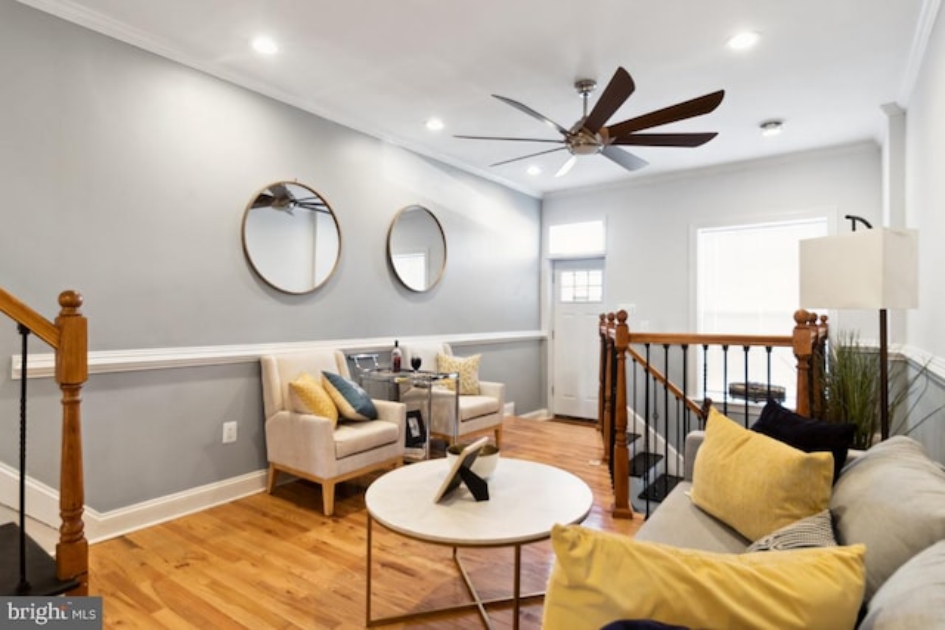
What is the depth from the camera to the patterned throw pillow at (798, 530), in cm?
141.2
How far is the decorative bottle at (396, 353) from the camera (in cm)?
406.6
